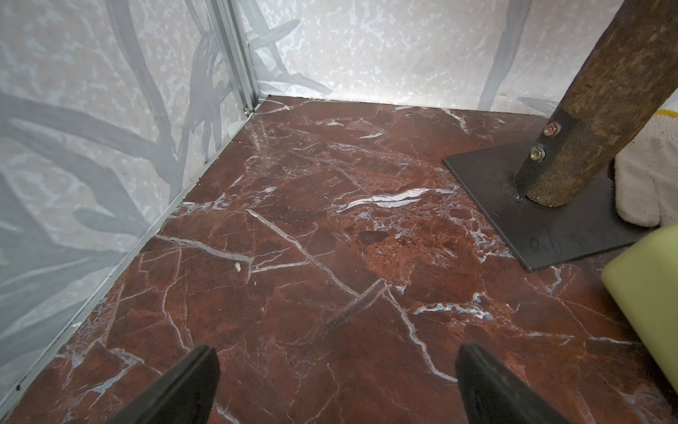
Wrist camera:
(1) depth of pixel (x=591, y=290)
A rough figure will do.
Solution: around 19 cm
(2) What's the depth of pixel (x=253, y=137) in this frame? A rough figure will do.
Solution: around 34 cm
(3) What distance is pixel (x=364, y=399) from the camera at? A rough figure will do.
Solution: around 15 cm
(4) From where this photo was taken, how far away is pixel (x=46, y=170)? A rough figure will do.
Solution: around 21 cm
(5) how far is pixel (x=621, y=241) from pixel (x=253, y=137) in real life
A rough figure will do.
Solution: around 40 cm
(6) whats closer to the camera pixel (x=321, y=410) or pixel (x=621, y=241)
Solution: pixel (x=321, y=410)
